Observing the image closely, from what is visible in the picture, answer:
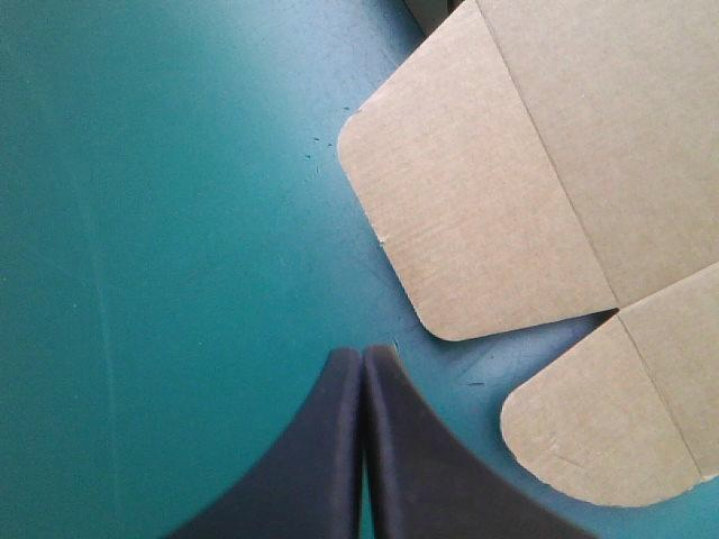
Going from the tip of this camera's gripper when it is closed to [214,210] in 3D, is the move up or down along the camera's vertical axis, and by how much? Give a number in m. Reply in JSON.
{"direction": "up", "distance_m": 0.052}

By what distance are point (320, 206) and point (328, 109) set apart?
65 millimetres

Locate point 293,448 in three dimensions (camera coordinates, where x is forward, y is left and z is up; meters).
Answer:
(0.079, 0.009, -0.029)

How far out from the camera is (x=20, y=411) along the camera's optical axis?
35.0cm

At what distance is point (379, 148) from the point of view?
33.6 cm

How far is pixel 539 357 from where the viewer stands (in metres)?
0.310

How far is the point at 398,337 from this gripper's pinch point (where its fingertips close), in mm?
207

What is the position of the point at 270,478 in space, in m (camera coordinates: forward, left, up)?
(0.071, 0.011, -0.030)

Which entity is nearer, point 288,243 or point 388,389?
point 388,389

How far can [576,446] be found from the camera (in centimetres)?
28.8

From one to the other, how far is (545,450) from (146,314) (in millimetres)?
246

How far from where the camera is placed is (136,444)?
0.334 metres

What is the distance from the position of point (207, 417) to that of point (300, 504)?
0.288 meters

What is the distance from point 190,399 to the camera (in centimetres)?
33.5

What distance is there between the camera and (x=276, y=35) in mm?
382

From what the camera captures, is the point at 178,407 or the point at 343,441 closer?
the point at 343,441

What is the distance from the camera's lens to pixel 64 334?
35.7cm

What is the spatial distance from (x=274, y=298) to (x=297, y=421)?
259 millimetres

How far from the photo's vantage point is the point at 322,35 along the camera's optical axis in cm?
37.6

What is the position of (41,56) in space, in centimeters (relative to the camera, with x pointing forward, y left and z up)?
(40.9, 22.9, 13.5)

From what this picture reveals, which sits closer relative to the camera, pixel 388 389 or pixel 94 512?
pixel 388 389

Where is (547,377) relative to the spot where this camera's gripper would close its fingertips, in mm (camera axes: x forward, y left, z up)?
(176, -100, -41)

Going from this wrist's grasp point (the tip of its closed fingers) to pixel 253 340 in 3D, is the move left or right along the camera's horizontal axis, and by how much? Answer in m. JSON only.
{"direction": "left", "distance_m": 0.064}

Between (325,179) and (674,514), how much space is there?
10.31 inches
